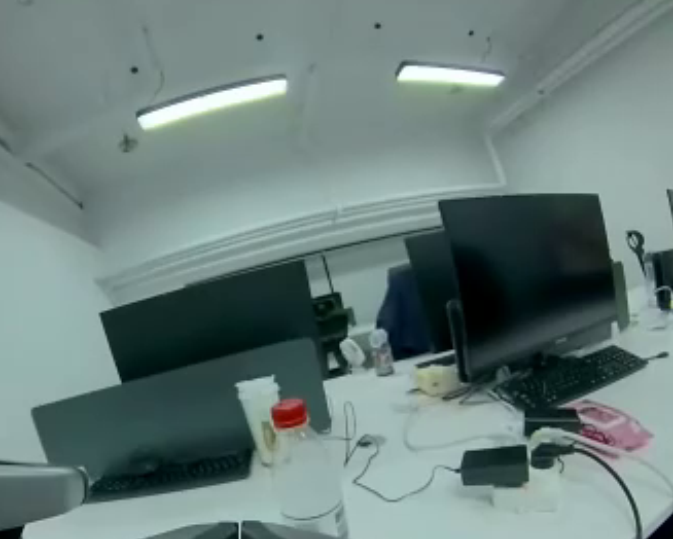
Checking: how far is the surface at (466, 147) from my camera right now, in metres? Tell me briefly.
Roughly 4.17 m from the viewpoint.
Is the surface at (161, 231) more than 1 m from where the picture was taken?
Yep
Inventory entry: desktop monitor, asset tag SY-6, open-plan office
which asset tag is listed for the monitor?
The monitor's asset tag is listed as SY-6.
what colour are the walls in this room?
White
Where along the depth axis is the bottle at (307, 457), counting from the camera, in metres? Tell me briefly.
0.24 m, roughly.
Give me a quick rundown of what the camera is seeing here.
It's an office with white desks holding several dark monitors, keyboards and a tangle of cables and adapters. A capped clear bottle and a pale cup stand near the front, with a pink item over to the right. Two bright light fixtures hang from the ceiling, and part of the gripper shows at the bottom edge.
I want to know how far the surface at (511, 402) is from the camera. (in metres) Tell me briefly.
Close to 0.66 m.
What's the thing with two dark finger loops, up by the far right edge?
It looks like a pair of scissors standing handles up.
